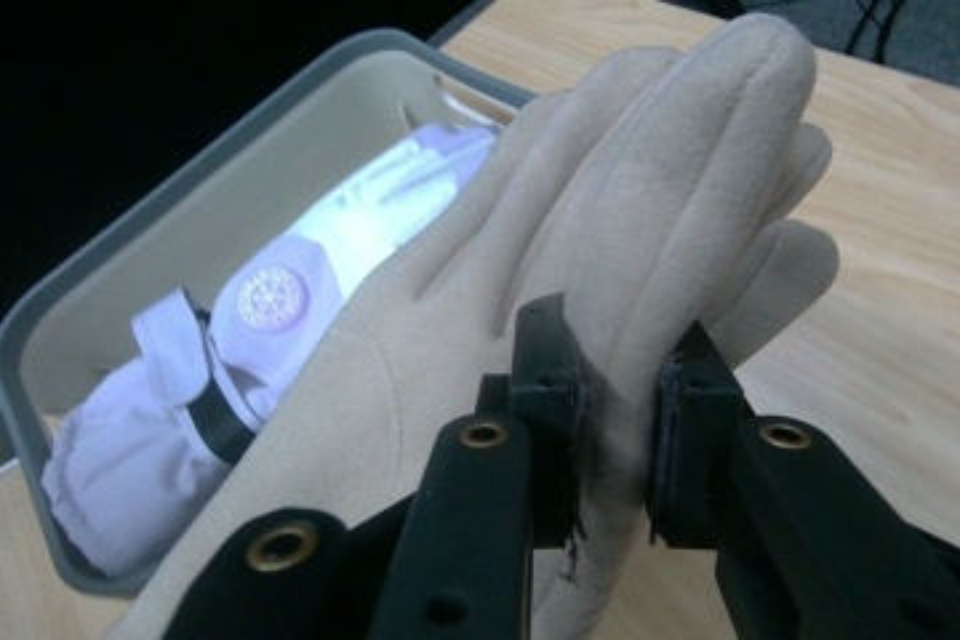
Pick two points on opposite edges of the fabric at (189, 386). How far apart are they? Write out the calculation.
Actual span ≈ 20.1 cm
Opposite edges: (69, 535), (373, 160)
Span in pixels = √((373 − 69)² + (535 − 160)²) = 483 px
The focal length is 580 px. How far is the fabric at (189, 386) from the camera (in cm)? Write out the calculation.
Depth = focal length × actual span / span in pixels = 580 × 20.1 / 483 = 24.1 cm
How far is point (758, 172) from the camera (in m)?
0.08
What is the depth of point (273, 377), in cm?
23.9
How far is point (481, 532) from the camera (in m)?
0.06
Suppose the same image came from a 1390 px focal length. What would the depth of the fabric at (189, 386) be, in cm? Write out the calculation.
Depth = focal length × actual span / span in pixels = 1390 × 20.1 / 483 = 57.8 cm
